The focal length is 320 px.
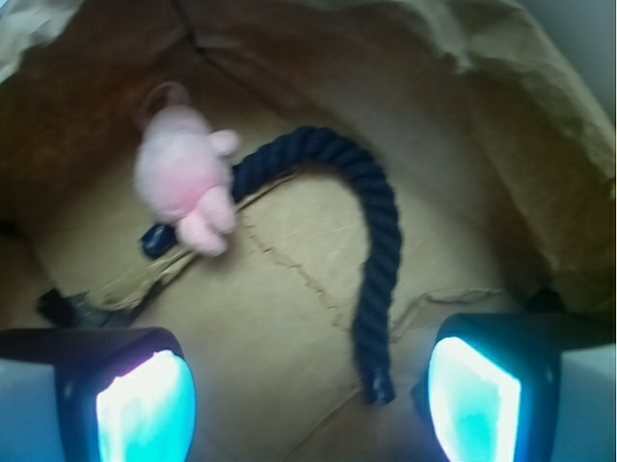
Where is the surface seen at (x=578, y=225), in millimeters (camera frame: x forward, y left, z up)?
(101, -99, 3)

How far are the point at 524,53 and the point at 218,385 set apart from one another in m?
0.183

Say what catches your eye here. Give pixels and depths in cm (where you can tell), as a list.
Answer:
- navy rope [384, 251]
- bunny [181, 177]: 12.9 cm

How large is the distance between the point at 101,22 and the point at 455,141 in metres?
0.178

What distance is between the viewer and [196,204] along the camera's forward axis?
13.4 cm

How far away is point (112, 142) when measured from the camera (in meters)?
0.183

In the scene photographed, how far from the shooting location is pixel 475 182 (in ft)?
0.503

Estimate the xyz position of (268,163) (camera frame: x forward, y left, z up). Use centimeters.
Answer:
(15.8, 1.2, 3.6)

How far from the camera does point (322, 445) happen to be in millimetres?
150

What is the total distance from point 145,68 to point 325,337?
17.8 centimetres

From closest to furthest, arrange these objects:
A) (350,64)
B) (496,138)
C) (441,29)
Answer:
(441,29) < (496,138) < (350,64)

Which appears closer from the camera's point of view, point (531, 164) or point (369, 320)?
point (531, 164)

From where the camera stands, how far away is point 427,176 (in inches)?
6.58

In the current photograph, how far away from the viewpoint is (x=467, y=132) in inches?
5.51

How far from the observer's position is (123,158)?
18.2cm

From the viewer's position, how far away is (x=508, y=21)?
0.087m

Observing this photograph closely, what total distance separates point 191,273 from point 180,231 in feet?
0.129

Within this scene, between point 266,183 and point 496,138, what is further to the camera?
point 266,183
